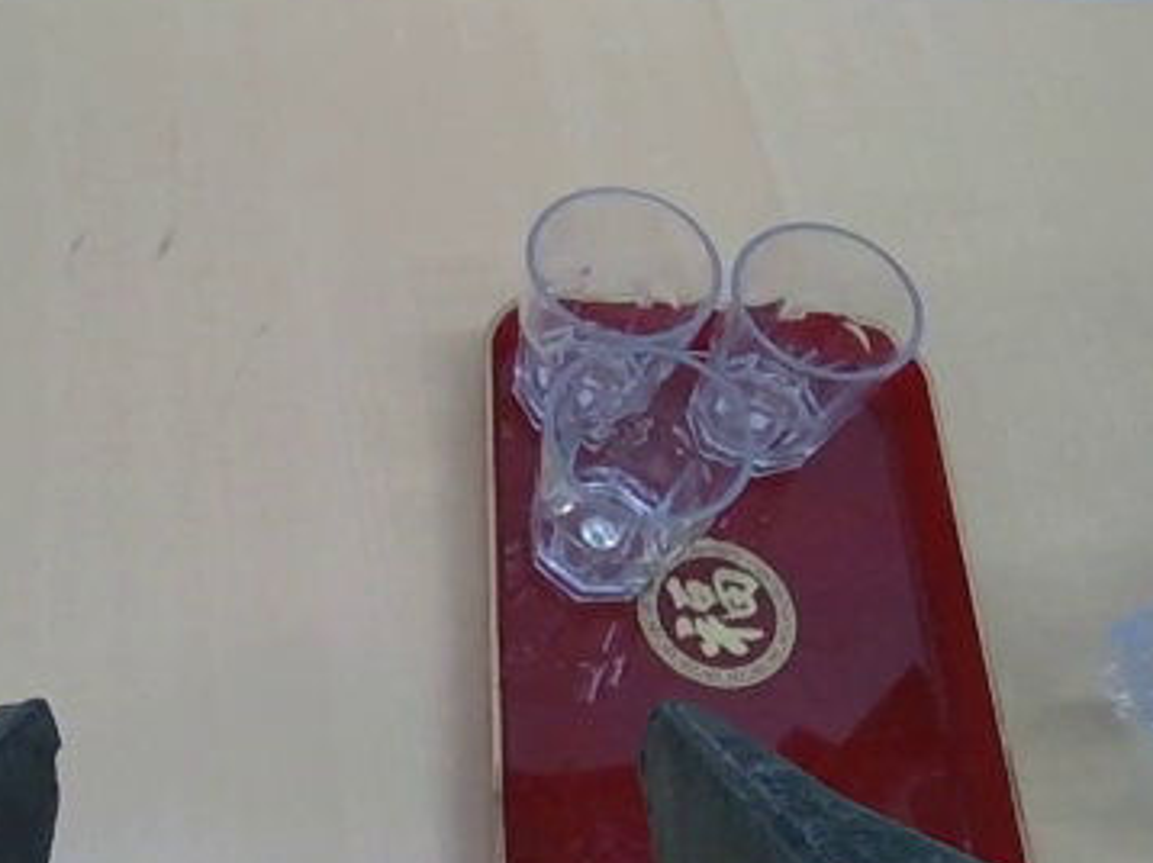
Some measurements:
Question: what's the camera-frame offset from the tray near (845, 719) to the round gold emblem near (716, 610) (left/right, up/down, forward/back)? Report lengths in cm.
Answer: left: 3.9, then up: 3.6, then forward: 1.4

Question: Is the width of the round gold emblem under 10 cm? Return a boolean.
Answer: true

